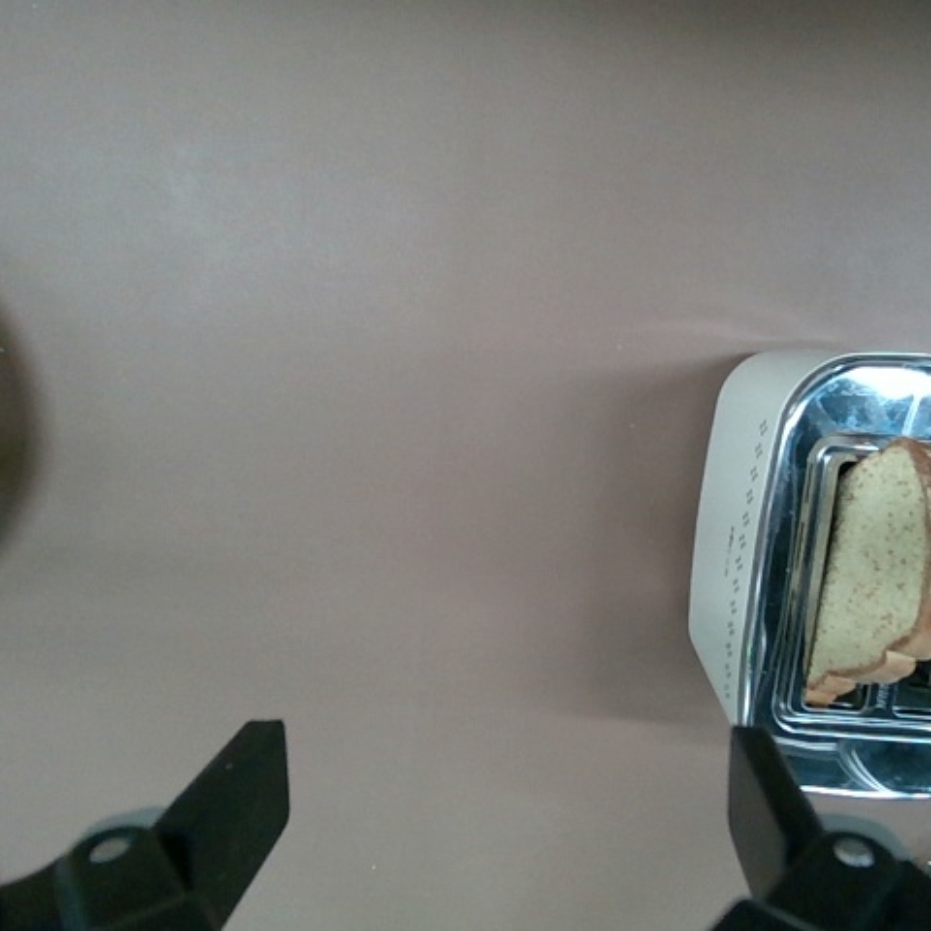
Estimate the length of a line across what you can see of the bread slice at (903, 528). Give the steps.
True size ≈ 11.3 cm
Opposite edges: (875, 682), (920, 442)
Size in the image = √((920 − 875)² + (682 − 442)²) = 244 px
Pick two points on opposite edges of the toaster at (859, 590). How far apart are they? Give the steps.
True size ≈ 24.4 cm
Opposite edges: (826, 793), (899, 353)
Size in the image = √((899 − 826)² + (793 − 353)²) = 446 px
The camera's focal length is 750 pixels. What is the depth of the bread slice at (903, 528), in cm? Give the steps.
Depth = focal length × true size / size in the image = 750 × 11.3 / 244 = 34.7 cm
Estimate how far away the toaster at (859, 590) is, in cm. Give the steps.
Depth = focal length × true size / size in the image = 750 × 24.4 / 446 = 41.0 cm
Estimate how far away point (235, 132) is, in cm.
52.1
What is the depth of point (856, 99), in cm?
52.8
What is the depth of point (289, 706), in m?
0.593
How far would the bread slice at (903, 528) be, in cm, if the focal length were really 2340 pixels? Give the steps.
Depth = focal length × true size / size in the image = 2340 × 11.3 / 244 = 108.4 cm
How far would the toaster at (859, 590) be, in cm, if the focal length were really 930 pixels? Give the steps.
Depth = focal length × true size / size in the image = 930 × 24.4 / 446 = 50.9 cm
